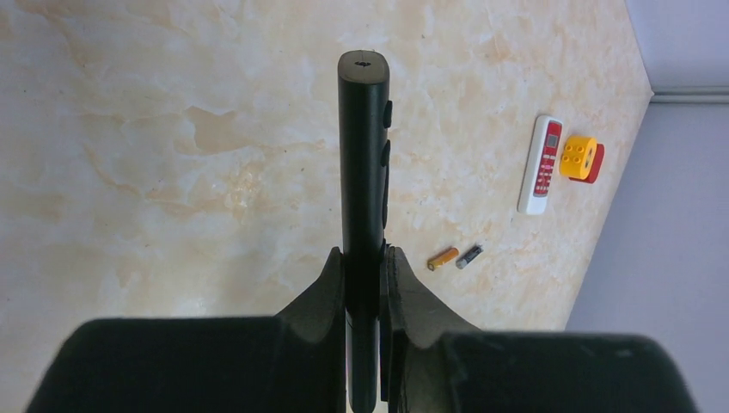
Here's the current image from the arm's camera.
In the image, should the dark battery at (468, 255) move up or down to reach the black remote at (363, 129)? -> up
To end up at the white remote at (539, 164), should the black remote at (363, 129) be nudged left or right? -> right
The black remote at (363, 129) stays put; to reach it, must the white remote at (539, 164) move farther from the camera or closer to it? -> closer
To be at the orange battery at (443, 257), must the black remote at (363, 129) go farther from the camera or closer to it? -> farther
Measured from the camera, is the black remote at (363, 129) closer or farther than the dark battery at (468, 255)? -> closer
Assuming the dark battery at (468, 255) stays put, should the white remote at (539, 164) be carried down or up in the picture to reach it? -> down
